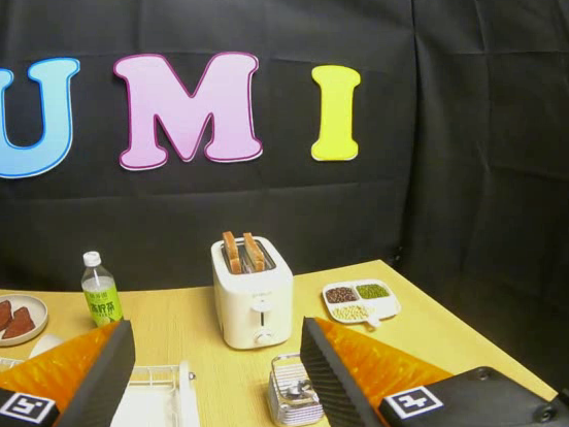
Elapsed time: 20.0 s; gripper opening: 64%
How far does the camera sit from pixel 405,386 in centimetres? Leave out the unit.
9.0
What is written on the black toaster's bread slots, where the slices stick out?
The toaster is white, not black, and no writing can be seen on its slots.
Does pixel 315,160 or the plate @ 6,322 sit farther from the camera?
pixel 315,160
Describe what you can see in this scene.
A light wooden table stands in front of a black cloth backdrop with big colourful letters on it. On the table are a white toaster with bread in its slots, a bottle with a green label, a dish of brown food, a white divided tray of small beans or grains, a white rack and a small metal item. Two orange and black gripper fingers reach in from the bottom of the view.
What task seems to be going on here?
The gripper seems to be getting ready to handle food or kitchen items on the table, though the exact task isn't clear.
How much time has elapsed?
20.0 s
